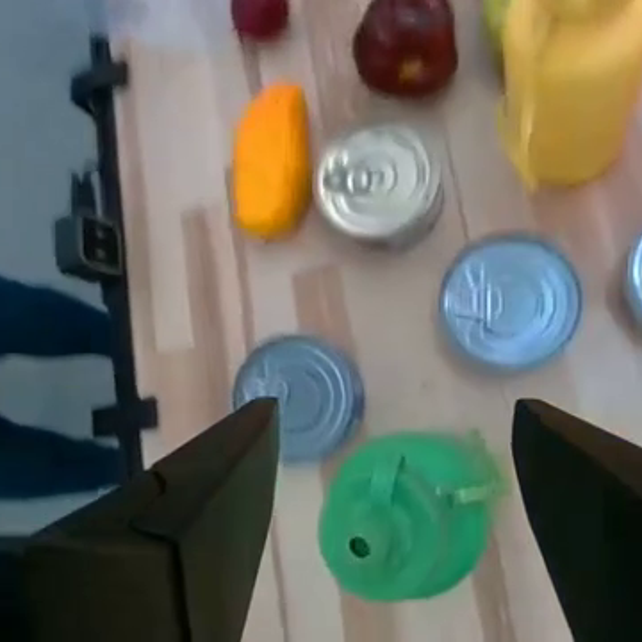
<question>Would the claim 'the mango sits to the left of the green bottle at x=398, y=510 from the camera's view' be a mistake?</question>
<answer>no</answer>
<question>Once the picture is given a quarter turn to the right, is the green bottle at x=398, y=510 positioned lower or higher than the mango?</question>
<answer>lower</answer>
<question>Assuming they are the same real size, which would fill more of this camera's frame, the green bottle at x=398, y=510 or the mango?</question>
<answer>the green bottle</answer>
